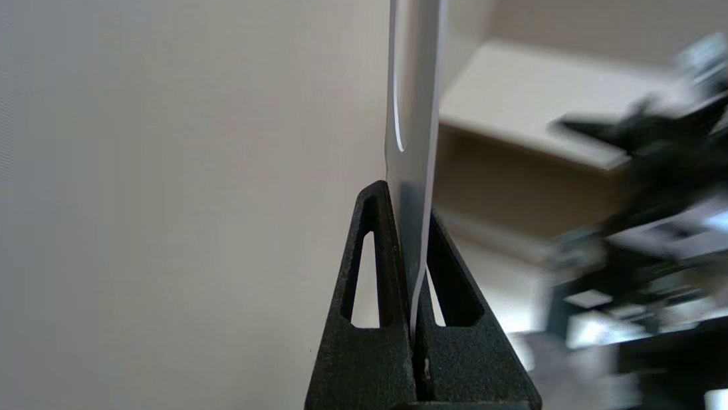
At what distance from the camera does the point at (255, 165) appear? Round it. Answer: Approximately 53 centimetres
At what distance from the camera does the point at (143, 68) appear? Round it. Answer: Approximately 35 centimetres
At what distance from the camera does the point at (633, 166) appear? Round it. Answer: Approximately 46 centimetres
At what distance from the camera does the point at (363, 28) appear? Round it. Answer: Approximately 72 centimetres
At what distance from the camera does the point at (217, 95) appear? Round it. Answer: Approximately 44 centimetres
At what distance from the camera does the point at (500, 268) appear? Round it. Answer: Approximately 122 centimetres
